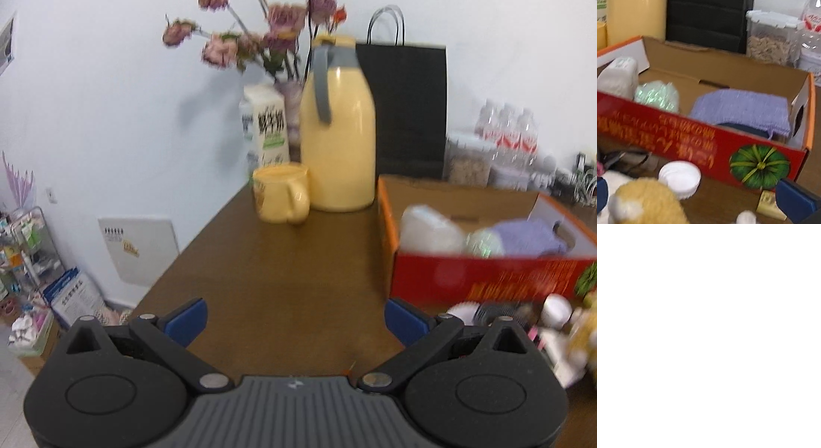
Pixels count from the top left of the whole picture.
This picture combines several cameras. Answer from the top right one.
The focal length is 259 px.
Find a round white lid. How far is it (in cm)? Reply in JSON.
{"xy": [680, 176], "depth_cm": 24.9}
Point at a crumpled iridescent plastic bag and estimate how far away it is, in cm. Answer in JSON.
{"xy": [657, 96], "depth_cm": 32.2}
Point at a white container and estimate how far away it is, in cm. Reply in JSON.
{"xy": [618, 77], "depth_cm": 33.8}
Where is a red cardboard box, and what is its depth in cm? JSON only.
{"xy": [678, 127], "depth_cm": 25.1}
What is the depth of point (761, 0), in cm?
60.6
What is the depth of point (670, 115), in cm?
24.7
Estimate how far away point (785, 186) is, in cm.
11.9
